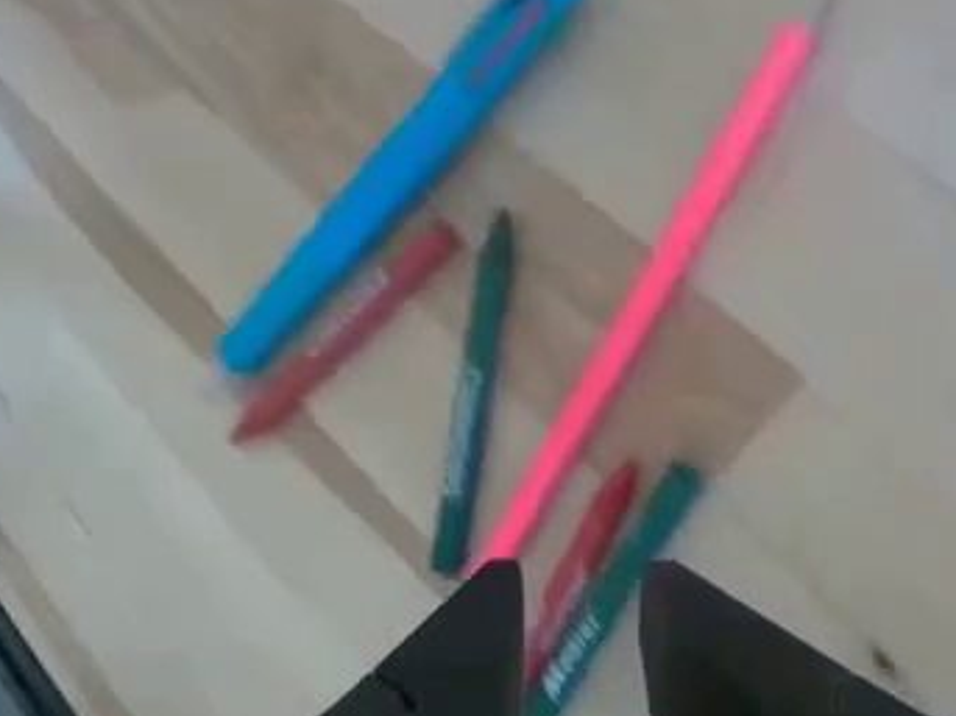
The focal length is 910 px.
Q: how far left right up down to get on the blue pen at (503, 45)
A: left by 9 millimetres, then up by 67 millimetres
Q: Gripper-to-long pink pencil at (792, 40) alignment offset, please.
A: right by 49 millimetres, then up by 67 millimetres
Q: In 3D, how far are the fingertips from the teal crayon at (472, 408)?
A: approx. 112 millimetres
